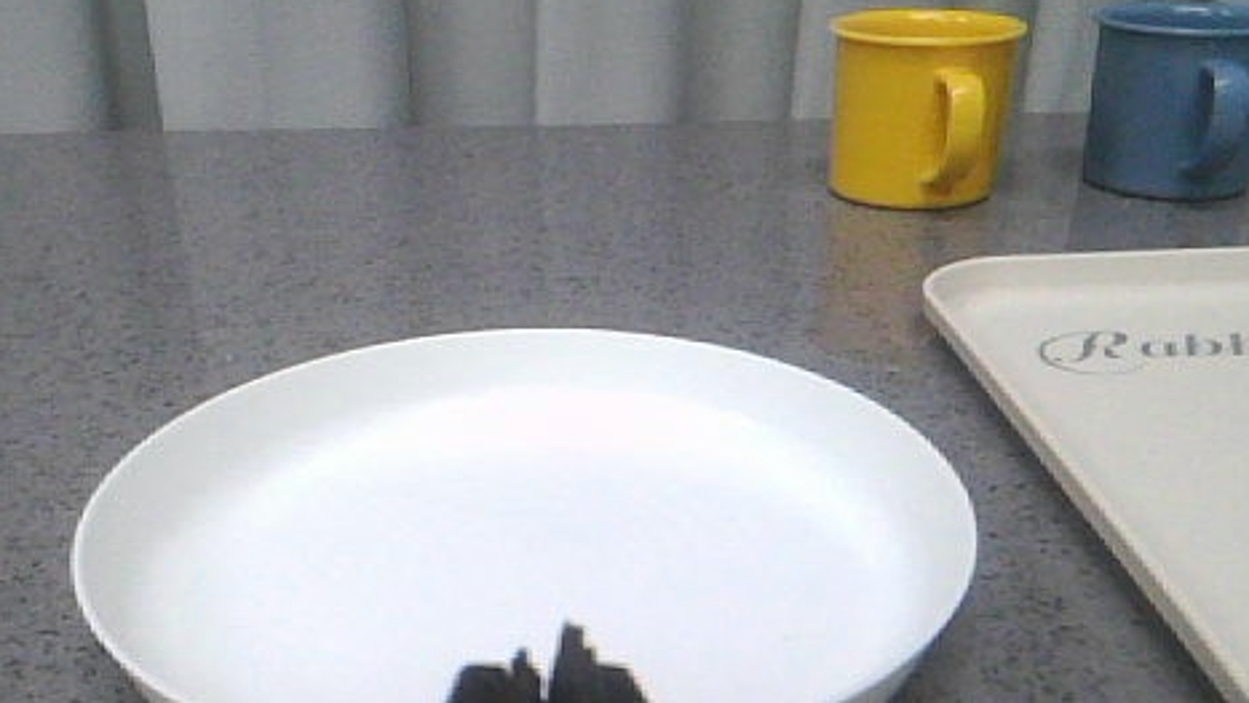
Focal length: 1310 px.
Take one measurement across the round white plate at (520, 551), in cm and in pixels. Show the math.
True size ≈ 17.3 cm
Opposite edges: (73, 588), (976, 542)
Size in pixels = sqrt((976 - 73)^2 + (588 - 542)^2) = 904 px
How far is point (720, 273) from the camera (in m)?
0.477
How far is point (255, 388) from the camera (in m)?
0.341
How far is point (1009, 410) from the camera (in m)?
0.341
